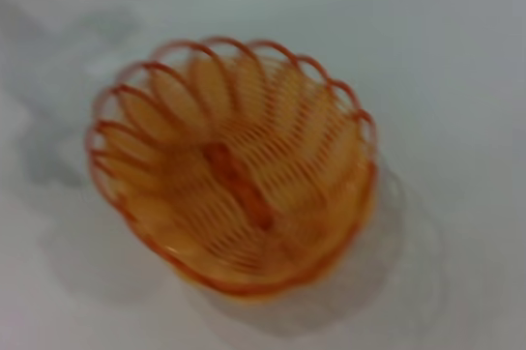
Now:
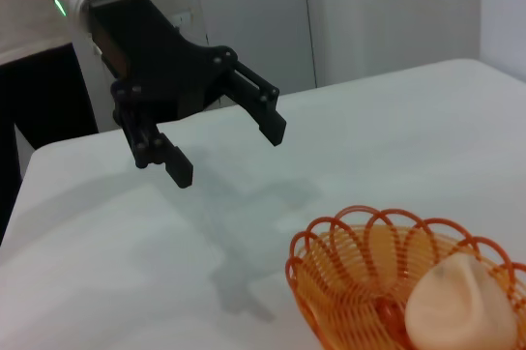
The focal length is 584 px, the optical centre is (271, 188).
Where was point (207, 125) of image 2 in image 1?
out of view
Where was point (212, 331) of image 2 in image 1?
[17, 208]
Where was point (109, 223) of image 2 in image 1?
out of view
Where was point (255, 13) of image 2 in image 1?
out of view
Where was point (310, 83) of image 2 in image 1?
out of view
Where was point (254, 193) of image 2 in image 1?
[62, 31]
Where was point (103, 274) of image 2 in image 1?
out of view
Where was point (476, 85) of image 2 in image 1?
out of view
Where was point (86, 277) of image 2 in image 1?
out of view
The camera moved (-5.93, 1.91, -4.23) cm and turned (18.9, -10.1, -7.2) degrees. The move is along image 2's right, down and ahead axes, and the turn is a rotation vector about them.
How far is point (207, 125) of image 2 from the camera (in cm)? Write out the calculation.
Same point in image 1: out of view, so can't triangulate
Depth by eye ≈ 74.4 cm
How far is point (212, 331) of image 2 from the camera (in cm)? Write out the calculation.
Same point in image 1: (17, 208)
Lens distortion: small
Corrected for the turn = (17, 208) rotated by (-18.9, 10.1, 7.2) degrees = (109, 376)
Parallax in x = 109 - 212 = -103 px
Pixels from centre = 109 - 271 = -162 px
Depth = (focal length · move right - pixels from centre · move ahead) / parallax = (584 · (-5.93) - (-162) · (-4.23)) / (-103) = (-3463.12 - 685.26) / (-103) = -4148.38 / (-103) = 40.3 cm
